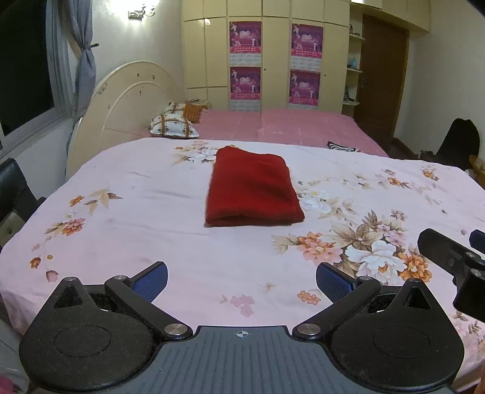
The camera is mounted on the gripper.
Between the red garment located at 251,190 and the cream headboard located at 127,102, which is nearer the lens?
The red garment is closest.
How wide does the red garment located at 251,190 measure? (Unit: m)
Just about 0.204 metres.
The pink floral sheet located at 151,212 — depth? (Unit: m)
That's 0.535 metres.
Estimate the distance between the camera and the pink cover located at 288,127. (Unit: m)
It's about 1.680 metres away.
